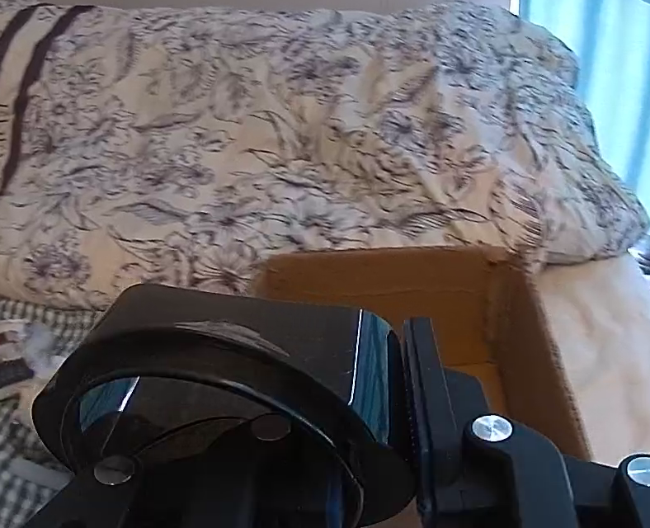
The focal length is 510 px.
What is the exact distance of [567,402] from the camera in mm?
279

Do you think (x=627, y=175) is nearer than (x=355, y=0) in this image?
No

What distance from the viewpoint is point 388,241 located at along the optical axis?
1.812 ft

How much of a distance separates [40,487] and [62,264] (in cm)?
30.3

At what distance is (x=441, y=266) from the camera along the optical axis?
42.3 cm

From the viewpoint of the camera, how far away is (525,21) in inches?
30.62

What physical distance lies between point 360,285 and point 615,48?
1209 mm

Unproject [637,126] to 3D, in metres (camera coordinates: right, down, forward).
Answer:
(0.921, -0.387, 1.264)

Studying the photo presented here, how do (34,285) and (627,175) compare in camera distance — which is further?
(627,175)

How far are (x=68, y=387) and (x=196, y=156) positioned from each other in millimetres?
670

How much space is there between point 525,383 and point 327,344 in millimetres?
330

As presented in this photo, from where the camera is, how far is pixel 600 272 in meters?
0.590

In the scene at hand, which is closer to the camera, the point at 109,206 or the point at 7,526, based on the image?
the point at 7,526

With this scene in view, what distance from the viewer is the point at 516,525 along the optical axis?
6.0 centimetres

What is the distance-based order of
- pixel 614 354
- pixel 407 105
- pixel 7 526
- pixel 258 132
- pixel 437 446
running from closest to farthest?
pixel 437 446 → pixel 7 526 → pixel 614 354 → pixel 407 105 → pixel 258 132

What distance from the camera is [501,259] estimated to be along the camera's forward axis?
40.6 cm

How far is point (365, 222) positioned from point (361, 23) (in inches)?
16.52

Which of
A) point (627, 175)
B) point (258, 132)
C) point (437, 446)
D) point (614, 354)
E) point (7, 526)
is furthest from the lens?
point (627, 175)

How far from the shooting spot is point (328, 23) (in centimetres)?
79.5

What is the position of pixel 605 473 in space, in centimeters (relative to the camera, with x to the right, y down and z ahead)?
(4.6, 3.7, 7.2)

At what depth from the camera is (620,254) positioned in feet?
2.014

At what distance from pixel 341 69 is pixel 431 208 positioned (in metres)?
0.288

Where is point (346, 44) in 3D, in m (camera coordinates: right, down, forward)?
(0.029, -0.344, 0.750)
